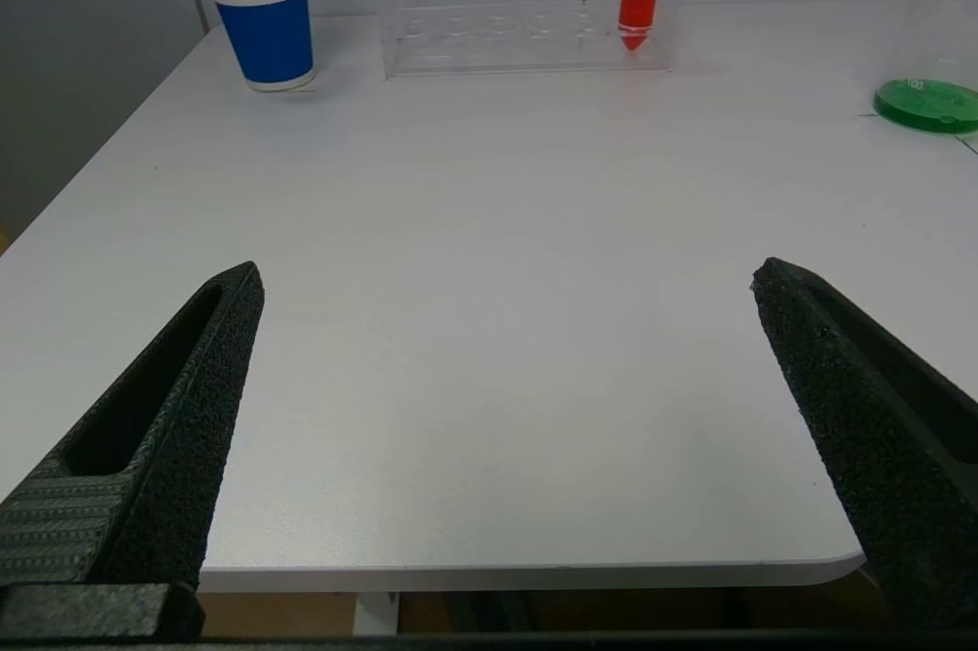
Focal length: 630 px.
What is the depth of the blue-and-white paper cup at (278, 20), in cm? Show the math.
Real size: about 6.5 cm
Edge pixels: (224, 24), (308, 18)
Size in pixels = sqrt((308 - 224)^2 + (24 - 18)^2) = 84 px
Distance from the camera = focal length * real size / size in pixels = 630 * 6.5 / 84 = 48.8 cm
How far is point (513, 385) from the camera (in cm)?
27.0
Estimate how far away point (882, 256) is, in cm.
32.0
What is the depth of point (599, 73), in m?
0.51
